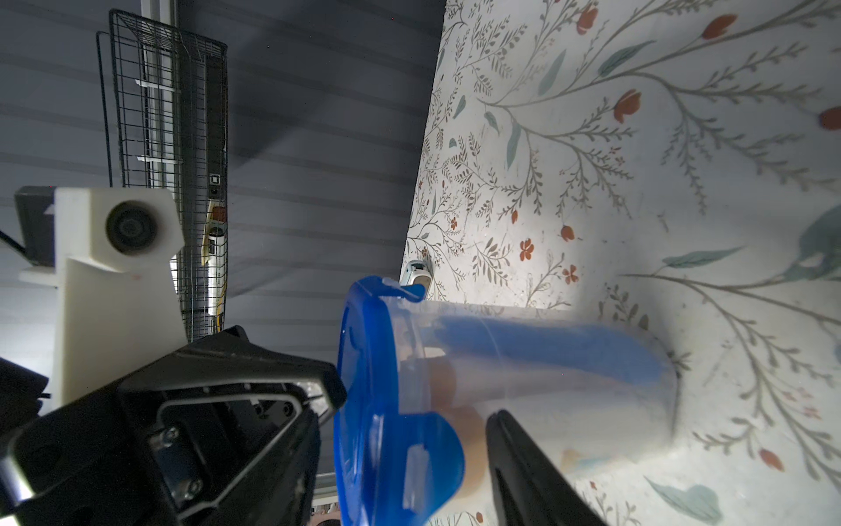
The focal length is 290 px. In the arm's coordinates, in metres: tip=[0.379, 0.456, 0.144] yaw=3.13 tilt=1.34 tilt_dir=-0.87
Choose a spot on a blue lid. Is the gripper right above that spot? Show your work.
Blue lid: at (386, 442)
Spot straight below the gripper: (592, 417)
Gap right in the image ≈ 0.014 m, after correcting for the viewing angle (in raw pixels, the point is left of the landing spot)
Gap up in the image ≈ -0.002 m
Image right, in the arm's axes = (cos(yaw), sin(yaw)) = (cos(3.13), sin(3.13)) = (-1.000, 0.012)
Image up, in the arm's axes = (-sin(yaw), cos(yaw)) = (-0.012, -1.000)
Move = gap right · image right + gap up · image up = 0.014 · (-1.000, 0.012) + (-0.002) · (-0.012, -1.000) = (-0.014, 0.002) m
Target = tip + move = (0.379, 0.456) + (-0.014, 0.002) = (0.365, 0.458) m
Length of the move = √((-0.014)² + 0.002²) = 0.014 m
Lined up (within 0.02 m)? 0.014 < 0.02, so yes
